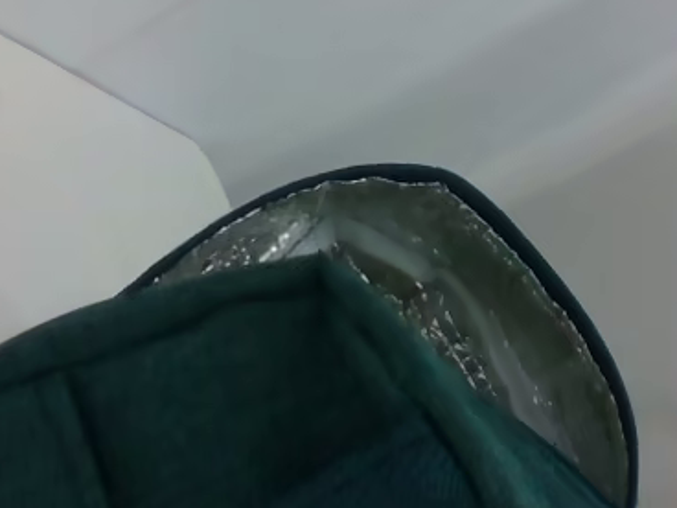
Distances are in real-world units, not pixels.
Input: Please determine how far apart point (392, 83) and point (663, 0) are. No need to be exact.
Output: 10 inches
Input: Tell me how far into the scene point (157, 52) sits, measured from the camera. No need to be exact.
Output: 26 inches
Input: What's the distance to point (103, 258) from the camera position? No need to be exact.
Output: 22 inches
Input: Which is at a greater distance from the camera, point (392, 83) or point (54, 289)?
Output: point (392, 83)
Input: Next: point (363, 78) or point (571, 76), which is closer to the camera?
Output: point (363, 78)
